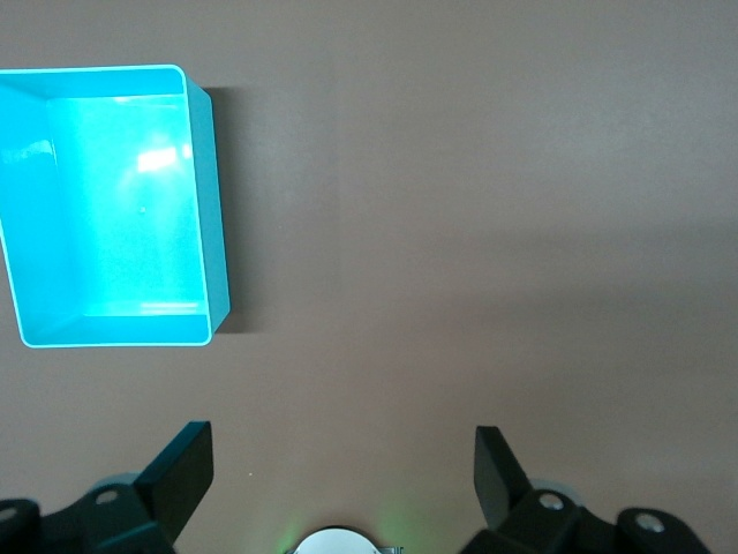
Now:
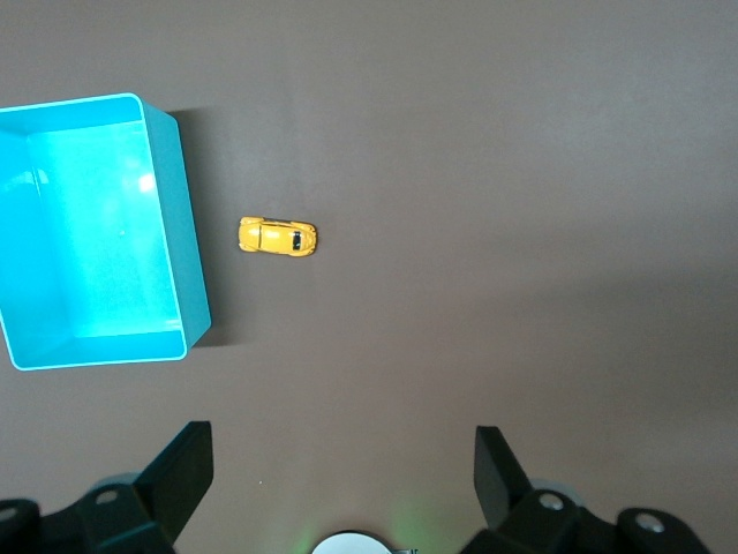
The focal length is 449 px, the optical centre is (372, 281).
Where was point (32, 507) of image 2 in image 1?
on the gripper
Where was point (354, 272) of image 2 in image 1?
[370, 269]
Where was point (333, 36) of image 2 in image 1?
[371, 27]
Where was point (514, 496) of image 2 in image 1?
on the gripper
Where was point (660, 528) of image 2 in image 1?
on the gripper
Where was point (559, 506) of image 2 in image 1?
on the gripper
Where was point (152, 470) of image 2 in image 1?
on the gripper
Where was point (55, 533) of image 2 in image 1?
on the gripper
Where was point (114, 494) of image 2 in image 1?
on the gripper
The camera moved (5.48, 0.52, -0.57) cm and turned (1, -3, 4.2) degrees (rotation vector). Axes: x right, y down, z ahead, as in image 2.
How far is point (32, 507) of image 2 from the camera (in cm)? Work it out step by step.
Match in image 1: it moves with the camera, so can't triangulate
Depth by eye ≈ 10.9 cm
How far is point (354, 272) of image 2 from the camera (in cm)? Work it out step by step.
Match in image 1: (370, 269)
Lens distortion: small
With the camera's turn undone = (370, 269) rotated by (-1, 3, -4.2) degrees = (393, 276)
Shift in x = 393 - 354 = 39 px
Pixels from centre = 393 - 372 = 21 px
Depth = (focal length · move right - pixels from centre · move ahead) / shift = (449 · 5.48 - 21 · (-0.57)) / 39 = (2460.52 - (-11.97)) / 39 = 2472.49 / 39 = 63.4 cm
